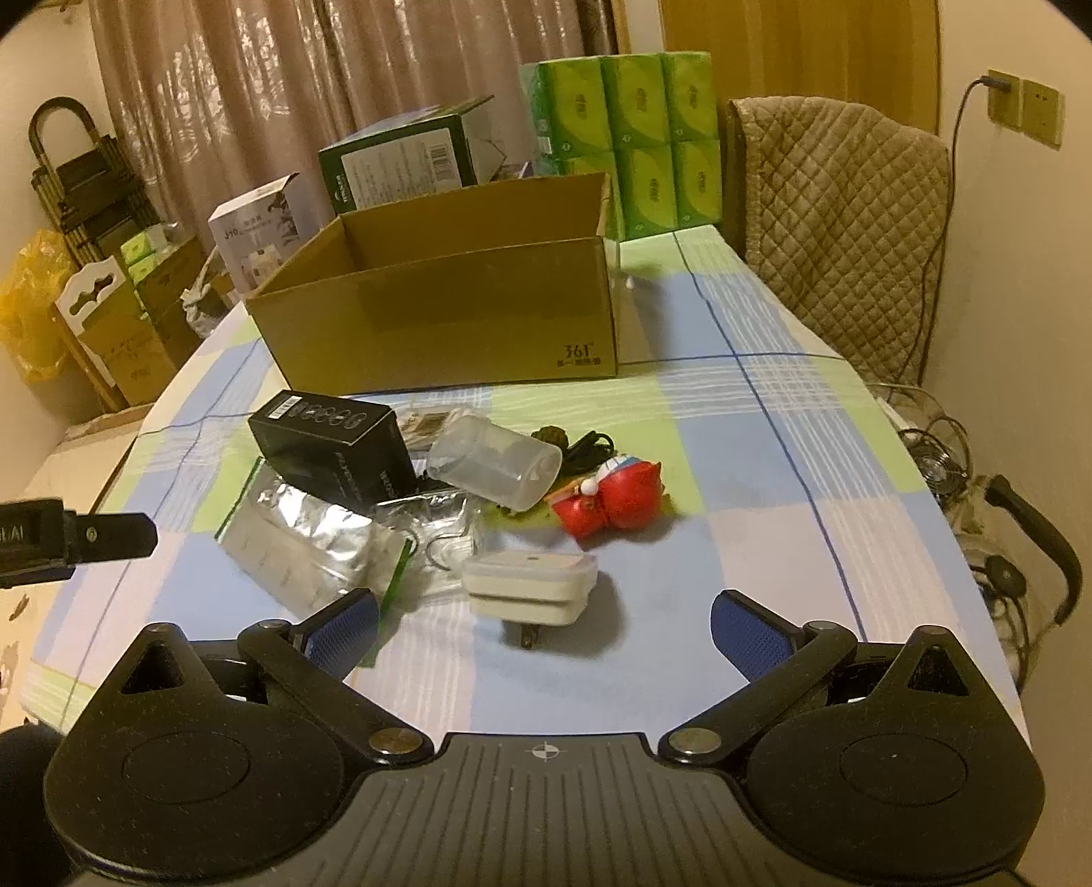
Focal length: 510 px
Prompt: How much is the distance from the cardboard box at (486, 282) to the translucent cylindrical container at (479, 457)? Tell me briefly.
Response: Roughly 14.8 centimeters in a straight line.

Prompt: Along its longest axis, how long is the translucent cylindrical container at (479, 457)? Tell me briefly.
Response: Roughly 8.1 centimeters.

Prompt: How wide is the translucent cylindrical container at (479, 457), so I know how far to open the claw? Tell me briefly.
Response: Something like 4.6 centimeters.

